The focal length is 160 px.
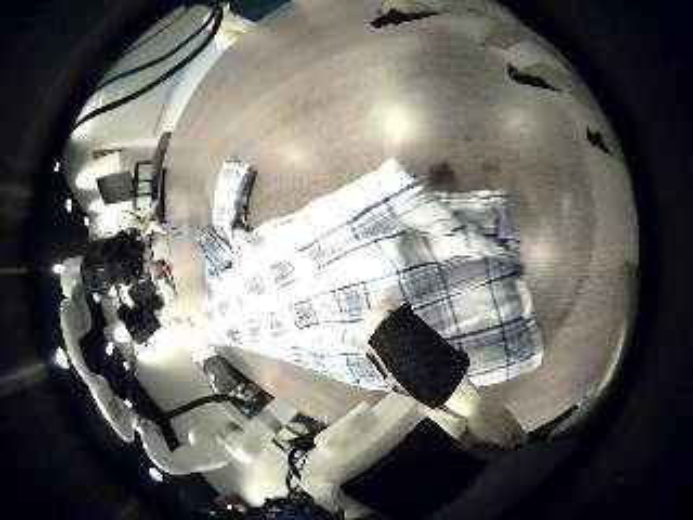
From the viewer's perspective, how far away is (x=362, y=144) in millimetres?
129

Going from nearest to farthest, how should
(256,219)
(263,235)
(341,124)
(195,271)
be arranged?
(341,124) < (263,235) < (256,219) < (195,271)

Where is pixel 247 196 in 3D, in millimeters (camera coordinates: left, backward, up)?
(134, -208, 86)

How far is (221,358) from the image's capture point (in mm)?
1279

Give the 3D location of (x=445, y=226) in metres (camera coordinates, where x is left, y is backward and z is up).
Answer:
(-0.055, -0.077, 0.016)

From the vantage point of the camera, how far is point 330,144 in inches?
5.59

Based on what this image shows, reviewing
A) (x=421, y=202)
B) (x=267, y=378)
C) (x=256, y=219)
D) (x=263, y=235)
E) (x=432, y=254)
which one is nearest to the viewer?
(x=421, y=202)

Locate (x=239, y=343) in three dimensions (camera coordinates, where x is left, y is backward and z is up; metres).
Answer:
(0.182, -0.241, -0.156)

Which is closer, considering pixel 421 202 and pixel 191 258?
pixel 421 202

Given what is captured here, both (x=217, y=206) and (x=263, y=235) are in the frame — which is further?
(x=217, y=206)

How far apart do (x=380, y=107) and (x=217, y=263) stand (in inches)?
12.50

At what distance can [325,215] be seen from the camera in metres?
0.12

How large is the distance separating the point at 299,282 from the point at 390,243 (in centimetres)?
10.5

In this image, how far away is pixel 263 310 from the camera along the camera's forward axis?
219 millimetres

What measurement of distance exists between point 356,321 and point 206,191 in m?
0.40

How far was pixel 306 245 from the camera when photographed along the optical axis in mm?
141

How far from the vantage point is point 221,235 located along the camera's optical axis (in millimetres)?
240

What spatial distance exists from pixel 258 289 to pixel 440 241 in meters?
0.22

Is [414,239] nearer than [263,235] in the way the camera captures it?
Yes

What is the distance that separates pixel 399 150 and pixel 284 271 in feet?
0.54

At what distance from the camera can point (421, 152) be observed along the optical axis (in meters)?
0.11

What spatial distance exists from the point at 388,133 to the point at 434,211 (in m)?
0.09

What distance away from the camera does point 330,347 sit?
0.16 metres
